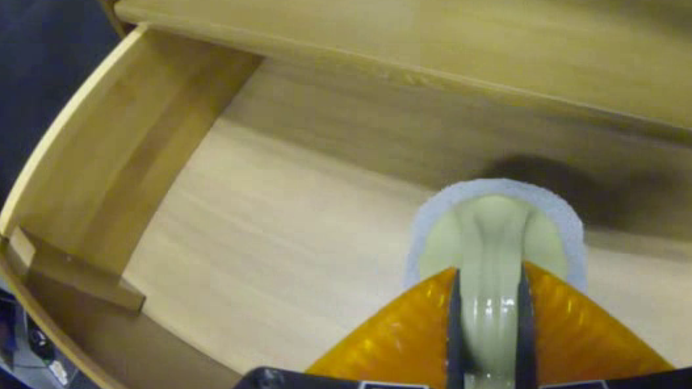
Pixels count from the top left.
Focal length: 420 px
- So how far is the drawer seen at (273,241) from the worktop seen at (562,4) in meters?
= 0.203
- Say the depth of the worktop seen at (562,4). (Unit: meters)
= 0.129
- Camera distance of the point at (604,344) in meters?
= 0.085
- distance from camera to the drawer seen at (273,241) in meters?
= 0.245
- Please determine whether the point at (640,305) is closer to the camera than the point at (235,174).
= Yes
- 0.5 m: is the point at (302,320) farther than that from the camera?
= No
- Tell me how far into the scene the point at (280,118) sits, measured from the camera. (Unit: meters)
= 0.287
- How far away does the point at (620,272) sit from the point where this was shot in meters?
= 0.184
